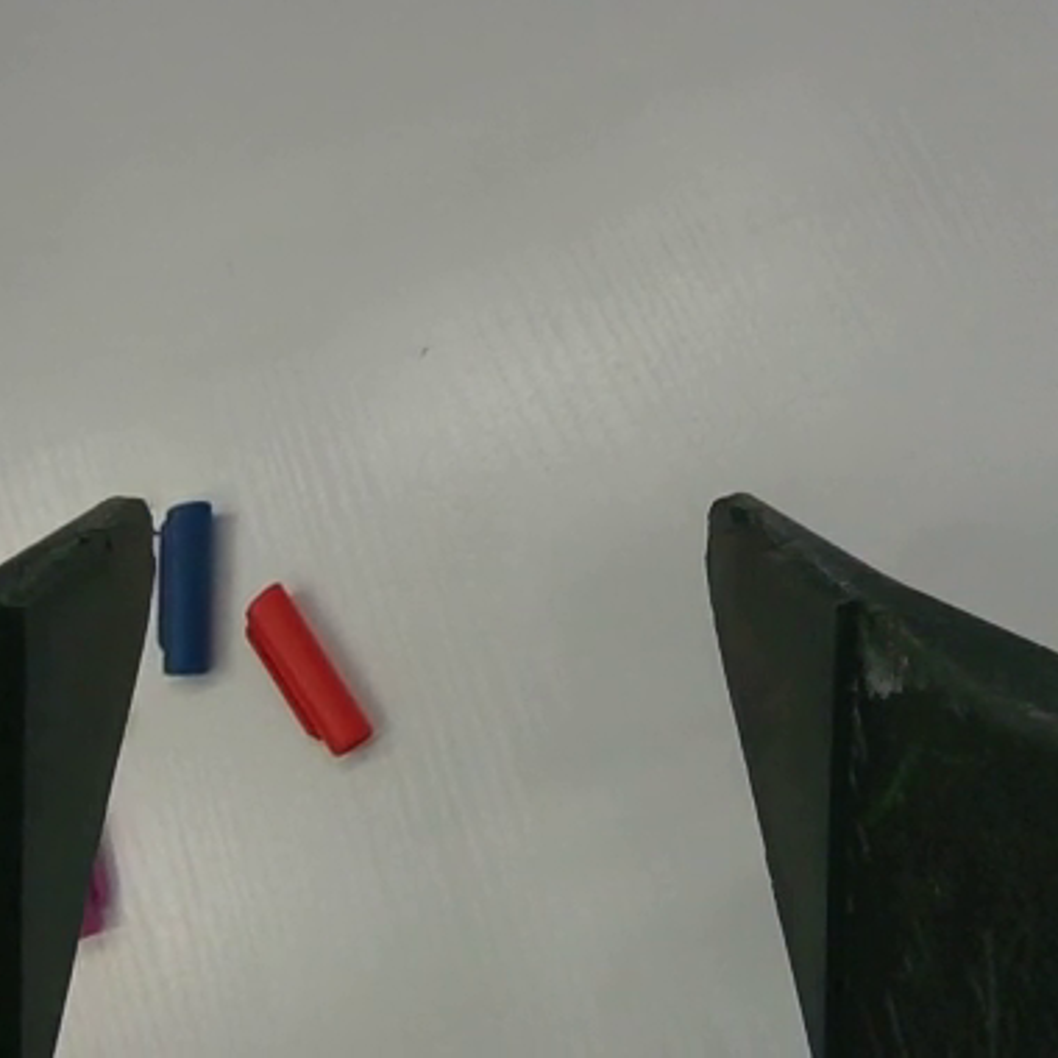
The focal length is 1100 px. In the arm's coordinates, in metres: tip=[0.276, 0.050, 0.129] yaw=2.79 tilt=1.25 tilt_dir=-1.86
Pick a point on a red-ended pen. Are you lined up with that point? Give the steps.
Red-ended pen: at (279, 633)
Spot straight below the gripper: (530, 638)
Gap right in the picture ≈ -0.058 m
Gap up in the picture ≈ 0.001 m
Picture right, in the arm's axes = (cos(yaw), sin(yaw)) = (cos(2.79), sin(2.79)) = (-0.939, 0.344)
Picture up, in the arm's axes = (-sin(yaw), cos(yaw)) = (-0.344, -0.939)
Move = gap right × picture right + gap up × picture up = -0.058 × (-0.939, 0.344) + 0.001 × (-0.344, -0.939) = (0.054, -0.021) m
Goal = tip + move = (0.276, 0.050) + (0.054, -0.021) = (0.330, 0.029) m
Distance to move = √(0.054² + (-0.021)²) = 0.058 m
Lined up (within 0.02 m)? 0.058 ≥ 0.02, so no
